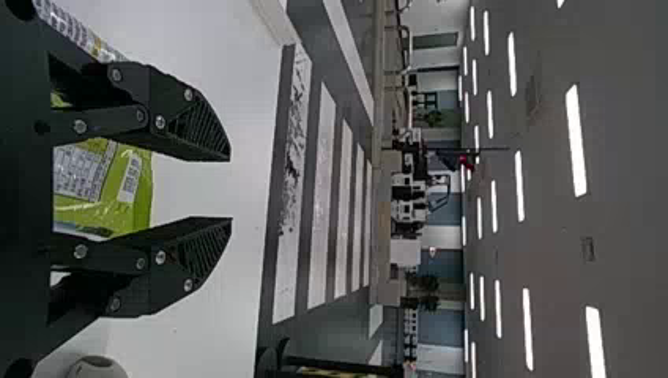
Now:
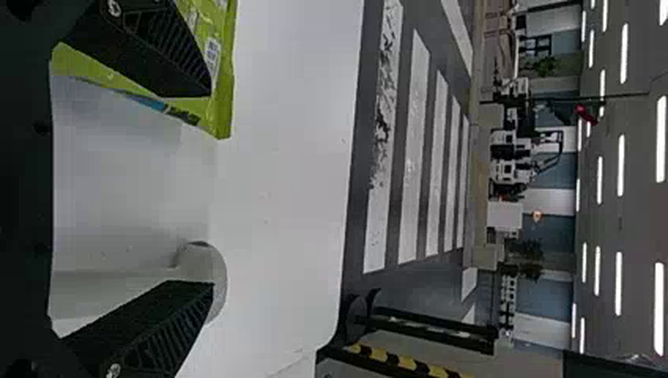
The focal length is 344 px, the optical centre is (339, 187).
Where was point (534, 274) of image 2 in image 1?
[432, 305]
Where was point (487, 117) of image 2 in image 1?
[388, 162]
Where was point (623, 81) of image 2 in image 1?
[491, 136]
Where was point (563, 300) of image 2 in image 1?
[457, 327]
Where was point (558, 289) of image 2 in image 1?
[452, 317]
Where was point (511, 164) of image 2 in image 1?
[409, 204]
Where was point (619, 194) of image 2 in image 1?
[494, 231]
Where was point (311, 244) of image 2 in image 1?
[225, 326]
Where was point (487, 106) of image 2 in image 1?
[388, 152]
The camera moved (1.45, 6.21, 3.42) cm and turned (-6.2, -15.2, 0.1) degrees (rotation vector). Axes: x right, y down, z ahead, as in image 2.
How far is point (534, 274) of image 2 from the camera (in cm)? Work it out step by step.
Match in image 1: (432, 305)
Lens distortion: small
With the camera's turn undone = (432, 305) rotated by (6.2, 15.2, -0.1) degrees = (535, 275)
Disparity in x = 535 − 534 = 1 px, too small to triangulate
Depth by eye ≈ 1310.7 cm
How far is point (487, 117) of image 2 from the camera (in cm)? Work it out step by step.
Match in image 1: (388, 162)
Lens distortion: small
With the camera's turn undone = (388, 162) rotated by (6.2, 15.2, -0.1) degrees = (489, 120)
Disparity in y = 120 − 117 = 3 px, too small to triangulate
Depth by eye ≈ 625.0 cm
